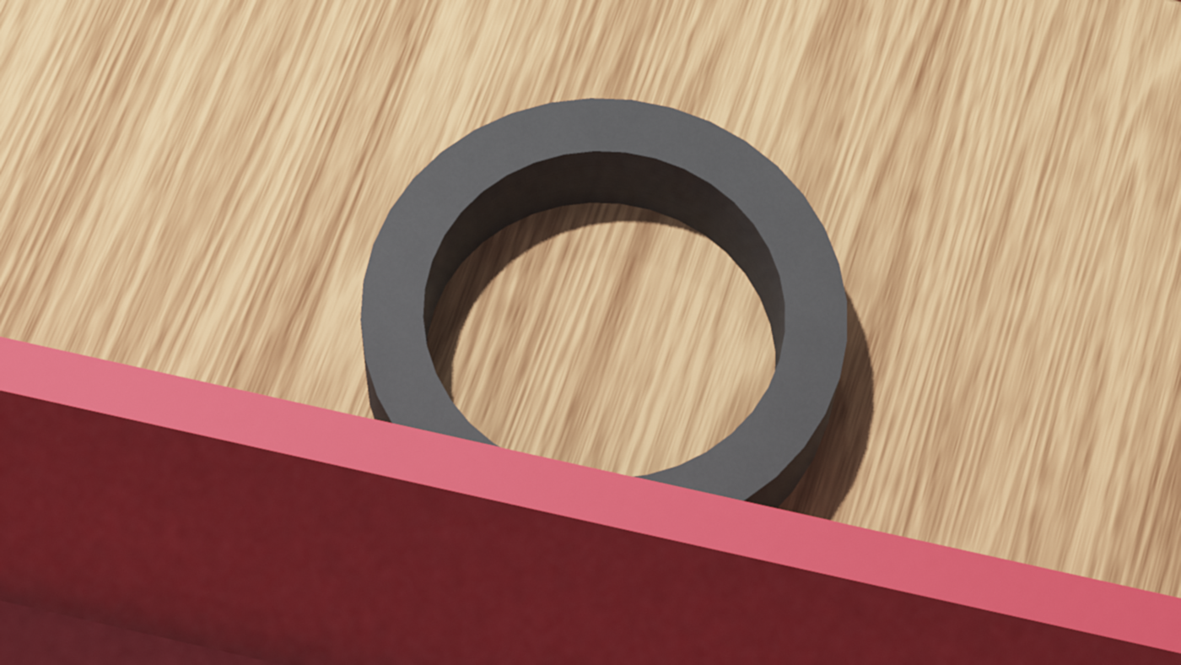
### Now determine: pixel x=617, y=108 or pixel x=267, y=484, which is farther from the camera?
pixel x=617, y=108

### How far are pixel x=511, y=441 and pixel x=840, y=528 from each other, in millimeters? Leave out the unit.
148

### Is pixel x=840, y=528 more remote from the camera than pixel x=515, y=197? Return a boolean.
False

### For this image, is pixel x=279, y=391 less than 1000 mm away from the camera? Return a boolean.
True

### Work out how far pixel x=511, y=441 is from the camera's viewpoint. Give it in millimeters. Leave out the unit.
621

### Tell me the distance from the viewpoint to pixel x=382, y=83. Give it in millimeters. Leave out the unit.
657

